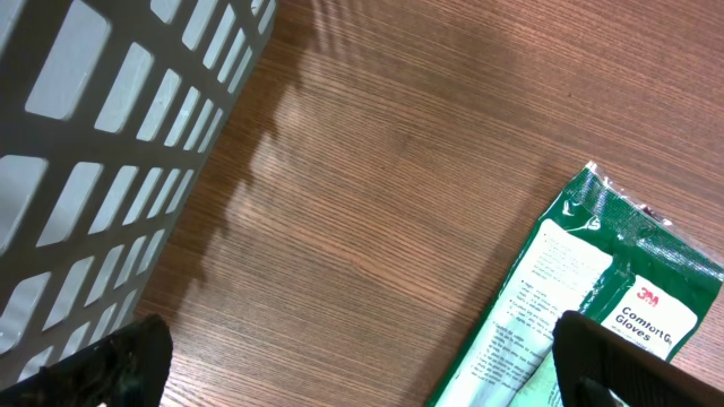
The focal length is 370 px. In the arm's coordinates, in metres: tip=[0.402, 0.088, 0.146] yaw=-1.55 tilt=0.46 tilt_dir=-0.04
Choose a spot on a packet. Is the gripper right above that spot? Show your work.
Packet: pixel (606, 265)
Spot straight below the gripper: (355, 254)
Gap right in the image ≈ 0.168 m
Gap up in the image ≈ -0.005 m
Image right, in the arm's axes = (cos(yaw), sin(yaw)) = (cos(-1.55), sin(-1.55)) = (0.021, -1.000)
Image up, in the arm's axes = (-sin(yaw), cos(yaw)) = (1.000, 0.021)
Move = gap right · image right + gap up · image up = 0.168 · (0.021, -1.000) + (-0.005) · (1.000, 0.021) = (-0.001, -0.168) m
Target = tip + move = (0.402, 0.088) + (-0.001, -0.168) = (0.401, -0.080) m
Distance to move = √((-0.001)² + (-0.168)²) = 0.168 m
Lined up (within 0.02 m)? 0.168 ≥ 0.02, so no
